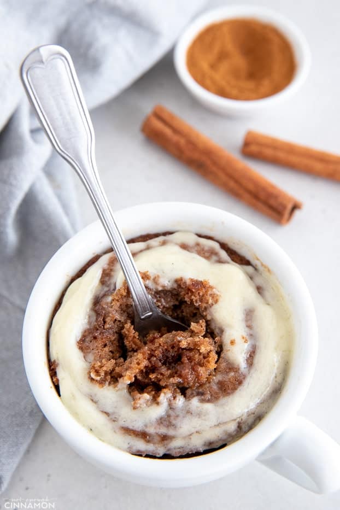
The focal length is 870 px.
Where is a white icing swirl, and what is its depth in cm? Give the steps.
Position in the image: (225, 319)
Endpoints: (61, 398), (287, 308)
Apparent size = √((287 − 61)² + (398 − 308)²) = 243 px
True size ≈ 7.9 cm
Depth = focal length × true size ÷ apparent size = 870 × 7.9 ÷ 243 = 28.3 cm
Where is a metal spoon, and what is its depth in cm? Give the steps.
Position in the image: (80, 154)
Endpoints: (36, 49), (156, 329)
Apparent size = √((156 − 36)² + (329 − 49)²) = 305 px
True size ≈ 10.0 cm
Depth = focal length × true size ÷ apparent size = 870 × 10.0 ÷ 305 = 28.5 cm
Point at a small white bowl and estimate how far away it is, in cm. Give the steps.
Position in the image: (233, 103)
Endpoints: (175, 67), (309, 51)
Apparent size = √((309 − 175)² + (67 − 51)²) = 135 px
True size ≈ 6.3 cm
Depth = focal length × true size ÷ apparent size = 870 × 6.3 ÷ 135 = 40.6 cm
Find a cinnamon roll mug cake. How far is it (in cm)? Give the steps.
Position in the image: (171, 364)
Endpoints: (52, 377), (289, 316)
Apparent size = √((289 − 52)² + (377 − 316)²) = 245 px
True size ≈ 8.0 cm
Depth = focal length × true size ÷ apparent size = 870 × 8.0 ÷ 245 = 28.4 cm
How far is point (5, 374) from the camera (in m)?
0.334
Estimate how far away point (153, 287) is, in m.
0.296
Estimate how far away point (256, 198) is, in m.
0.382
